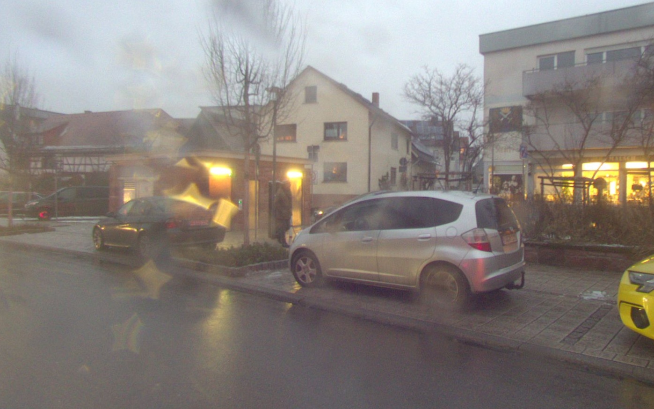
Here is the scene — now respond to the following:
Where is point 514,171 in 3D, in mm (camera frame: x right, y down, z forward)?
(10427, -1778, 25210)

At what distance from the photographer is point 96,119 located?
5599 cm

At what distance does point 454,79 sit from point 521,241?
6655 mm

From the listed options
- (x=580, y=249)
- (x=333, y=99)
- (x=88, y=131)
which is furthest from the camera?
(x=88, y=131)

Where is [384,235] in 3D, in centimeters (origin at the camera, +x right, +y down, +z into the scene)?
(81, 42, 647)

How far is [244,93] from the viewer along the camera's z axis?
989cm

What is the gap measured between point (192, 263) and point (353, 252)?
4377 millimetres

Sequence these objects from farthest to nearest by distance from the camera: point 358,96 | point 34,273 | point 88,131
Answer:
point 88,131
point 358,96
point 34,273

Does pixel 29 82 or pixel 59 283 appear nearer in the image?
pixel 59 283

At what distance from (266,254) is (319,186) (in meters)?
22.4

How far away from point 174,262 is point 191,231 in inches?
37.1

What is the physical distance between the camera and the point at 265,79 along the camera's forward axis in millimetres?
9212

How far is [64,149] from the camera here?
53.1m

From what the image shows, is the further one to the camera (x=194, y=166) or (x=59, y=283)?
(x=194, y=166)

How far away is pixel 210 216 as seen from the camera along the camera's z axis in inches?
440

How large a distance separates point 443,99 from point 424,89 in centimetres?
65

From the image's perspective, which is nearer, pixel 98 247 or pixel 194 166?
pixel 98 247

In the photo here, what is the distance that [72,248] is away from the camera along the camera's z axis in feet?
46.2

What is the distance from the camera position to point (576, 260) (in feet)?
27.7

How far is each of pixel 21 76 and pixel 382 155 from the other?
2152cm

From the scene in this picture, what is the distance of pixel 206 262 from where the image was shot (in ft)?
31.2

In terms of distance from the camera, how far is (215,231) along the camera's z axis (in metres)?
11.2

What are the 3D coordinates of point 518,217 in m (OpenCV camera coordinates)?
(2.71, 0.18, 6.45)
